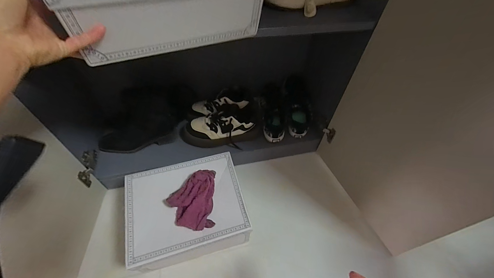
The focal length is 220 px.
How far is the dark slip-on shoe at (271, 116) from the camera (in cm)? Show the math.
Edges: (270, 82), (276, 143)
Actual size across the line of sight ≈ 22.8 cm
Size in the image = √((276 − 270)² + (143 − 82)²) = 61 px
Depth = focal length × actual size ÷ size in the image = 220 × 22.8 ÷ 61 = 82.2 cm
